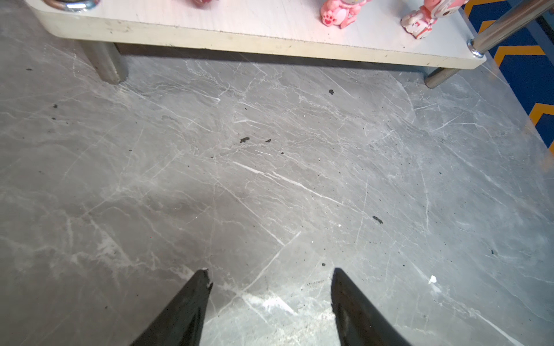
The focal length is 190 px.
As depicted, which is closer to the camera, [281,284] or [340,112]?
[281,284]

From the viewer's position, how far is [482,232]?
0.268 metres

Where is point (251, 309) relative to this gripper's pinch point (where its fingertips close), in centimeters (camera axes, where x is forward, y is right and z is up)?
(6.2, -1.4, -5.5)

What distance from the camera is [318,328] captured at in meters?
0.167

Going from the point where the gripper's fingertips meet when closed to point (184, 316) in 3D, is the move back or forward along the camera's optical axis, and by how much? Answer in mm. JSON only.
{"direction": "back", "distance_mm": 27}

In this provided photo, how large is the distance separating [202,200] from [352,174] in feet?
0.552

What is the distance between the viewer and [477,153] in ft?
1.058

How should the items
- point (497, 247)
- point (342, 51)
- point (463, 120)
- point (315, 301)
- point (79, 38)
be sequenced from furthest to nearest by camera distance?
point (463, 120) > point (497, 247) > point (342, 51) > point (315, 301) > point (79, 38)

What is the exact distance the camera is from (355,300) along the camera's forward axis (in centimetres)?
7.2

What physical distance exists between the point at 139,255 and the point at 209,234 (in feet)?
0.166

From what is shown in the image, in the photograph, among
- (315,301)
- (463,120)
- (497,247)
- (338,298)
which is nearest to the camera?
(338,298)

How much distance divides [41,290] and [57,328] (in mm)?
25

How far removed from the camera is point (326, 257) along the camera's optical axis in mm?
188

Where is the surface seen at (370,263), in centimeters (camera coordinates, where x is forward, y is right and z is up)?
(20.1, 10.4, -9.1)

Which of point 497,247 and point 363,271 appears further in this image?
point 497,247

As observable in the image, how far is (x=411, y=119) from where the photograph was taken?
0.295 metres

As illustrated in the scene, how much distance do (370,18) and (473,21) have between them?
620 millimetres

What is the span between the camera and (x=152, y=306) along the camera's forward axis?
0.138 metres

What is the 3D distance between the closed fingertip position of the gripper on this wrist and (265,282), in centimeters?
8.2

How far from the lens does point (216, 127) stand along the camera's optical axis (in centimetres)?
19.4

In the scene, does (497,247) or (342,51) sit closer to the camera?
(342,51)

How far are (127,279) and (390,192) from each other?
0.273 m

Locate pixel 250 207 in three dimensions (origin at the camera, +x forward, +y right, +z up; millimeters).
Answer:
(180, -18, -33)

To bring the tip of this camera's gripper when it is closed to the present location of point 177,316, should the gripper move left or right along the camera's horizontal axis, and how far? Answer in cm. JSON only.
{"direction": "left", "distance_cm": 3.0}

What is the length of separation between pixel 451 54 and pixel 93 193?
1.370ft

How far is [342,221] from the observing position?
20.6 centimetres

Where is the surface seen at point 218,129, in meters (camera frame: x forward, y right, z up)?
(0.194, -0.051, 0.038)
